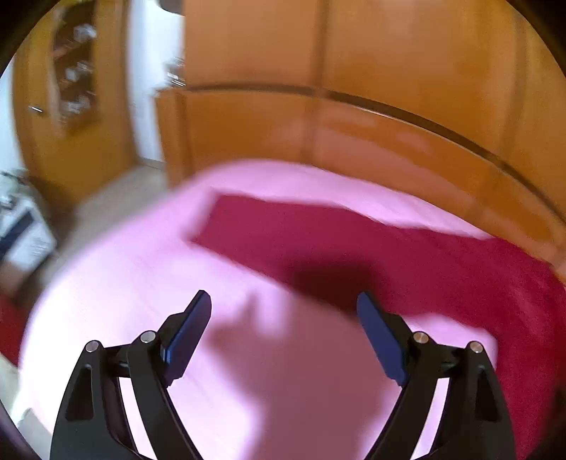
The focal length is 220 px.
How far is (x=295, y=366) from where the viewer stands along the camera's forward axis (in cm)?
13.0

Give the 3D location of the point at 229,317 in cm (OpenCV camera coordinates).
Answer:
(-4.0, 6.1, 15.3)

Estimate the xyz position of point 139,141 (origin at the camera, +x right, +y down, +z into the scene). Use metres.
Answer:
(-1.273, -0.844, 1.508)

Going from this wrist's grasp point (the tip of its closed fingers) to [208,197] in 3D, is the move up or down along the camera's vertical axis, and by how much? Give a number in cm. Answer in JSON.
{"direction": "up", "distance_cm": 8.4}

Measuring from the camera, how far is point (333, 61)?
28.7cm

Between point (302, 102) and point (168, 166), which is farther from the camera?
point (168, 166)

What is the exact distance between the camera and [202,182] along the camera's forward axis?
0.286m

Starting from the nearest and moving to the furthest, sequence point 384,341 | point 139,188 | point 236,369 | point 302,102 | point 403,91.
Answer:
point 384,341 → point 236,369 → point 403,91 → point 302,102 → point 139,188

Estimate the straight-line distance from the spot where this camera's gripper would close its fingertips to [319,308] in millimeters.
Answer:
52

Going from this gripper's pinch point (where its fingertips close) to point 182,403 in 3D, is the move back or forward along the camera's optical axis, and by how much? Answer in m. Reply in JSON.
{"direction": "back", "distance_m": 0.029}

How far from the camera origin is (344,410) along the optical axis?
0.107 m

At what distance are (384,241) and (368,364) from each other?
141mm

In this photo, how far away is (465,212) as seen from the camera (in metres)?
0.356

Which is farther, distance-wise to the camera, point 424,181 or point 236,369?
point 424,181

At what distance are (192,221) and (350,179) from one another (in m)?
0.248

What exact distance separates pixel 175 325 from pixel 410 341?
0.093 m

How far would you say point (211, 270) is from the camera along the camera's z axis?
0.181m

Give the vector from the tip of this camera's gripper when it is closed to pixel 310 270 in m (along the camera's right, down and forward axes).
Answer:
(0.025, -0.004, 0.063)

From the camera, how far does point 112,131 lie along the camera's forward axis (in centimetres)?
120.8

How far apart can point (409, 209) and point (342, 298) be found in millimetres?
207

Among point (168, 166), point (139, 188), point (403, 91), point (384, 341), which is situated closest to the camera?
point (384, 341)

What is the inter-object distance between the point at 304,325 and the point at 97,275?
0.216m

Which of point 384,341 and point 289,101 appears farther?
point 289,101

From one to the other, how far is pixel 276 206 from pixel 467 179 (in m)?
0.400

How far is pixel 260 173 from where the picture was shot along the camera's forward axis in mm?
318

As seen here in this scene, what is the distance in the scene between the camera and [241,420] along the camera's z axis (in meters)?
0.099

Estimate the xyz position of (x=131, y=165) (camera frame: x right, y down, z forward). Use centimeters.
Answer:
(-139.5, -65.3, 157.8)
